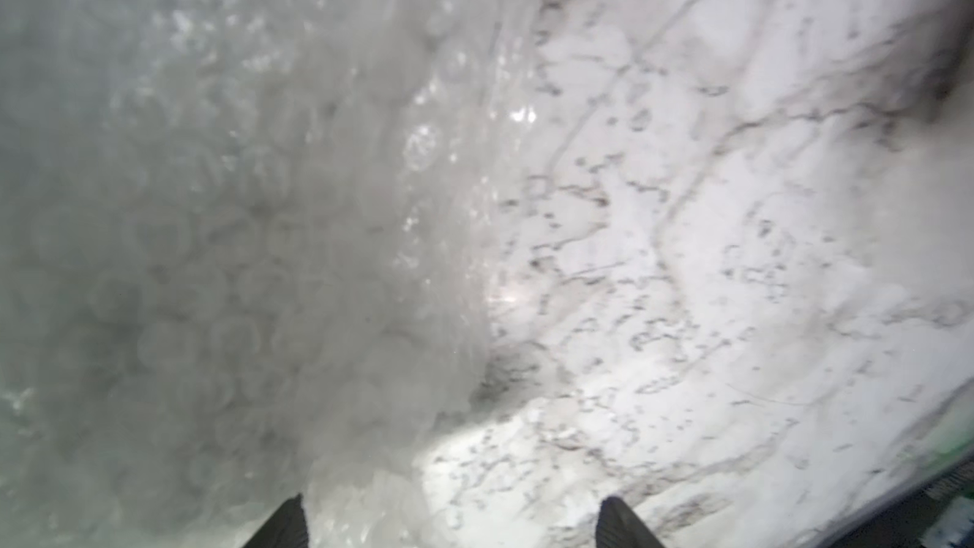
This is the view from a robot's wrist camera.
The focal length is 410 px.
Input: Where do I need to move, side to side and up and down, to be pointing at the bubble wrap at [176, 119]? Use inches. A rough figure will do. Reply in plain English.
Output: 2 inches to the left and 3 inches up, then it's aligned.
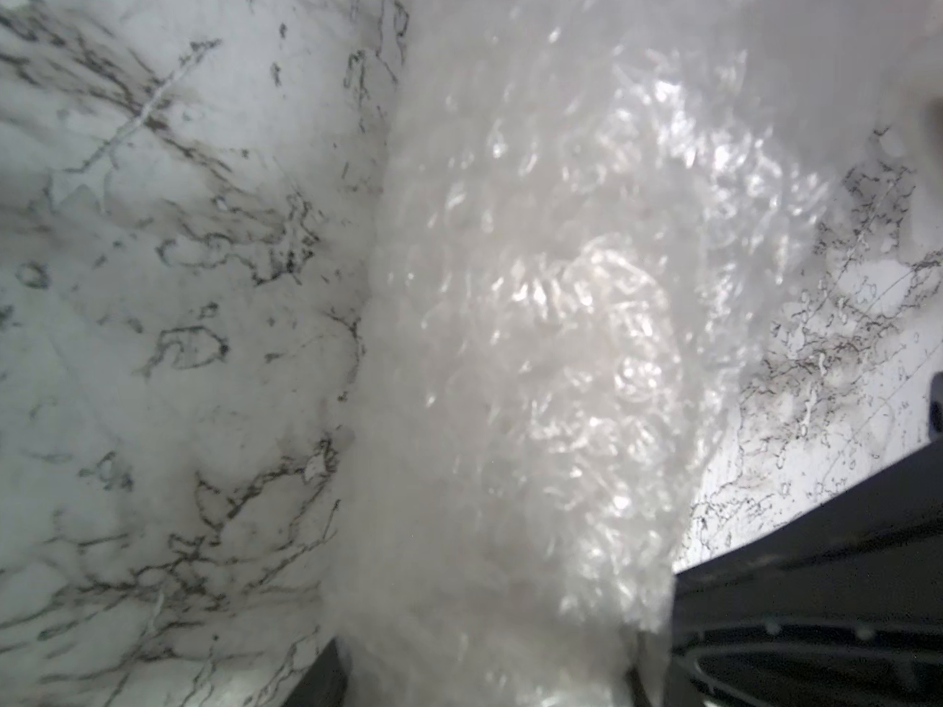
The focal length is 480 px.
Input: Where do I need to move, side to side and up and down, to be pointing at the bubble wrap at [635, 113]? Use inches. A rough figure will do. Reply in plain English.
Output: 1 inch to the right and 3 inches up, then it's aligned.
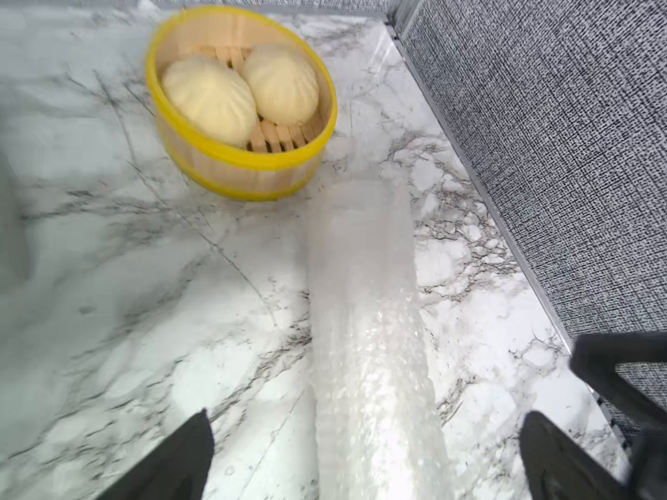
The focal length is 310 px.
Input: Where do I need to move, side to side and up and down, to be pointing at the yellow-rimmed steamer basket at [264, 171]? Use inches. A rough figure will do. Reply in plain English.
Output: 3 inches to the left and 1 inch up, then it's aligned.
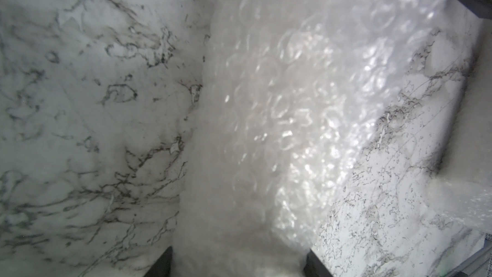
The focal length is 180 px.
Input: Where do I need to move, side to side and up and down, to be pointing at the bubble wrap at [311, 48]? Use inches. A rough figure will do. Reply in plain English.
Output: 1 inch to the right and 3 inches up, then it's aligned.
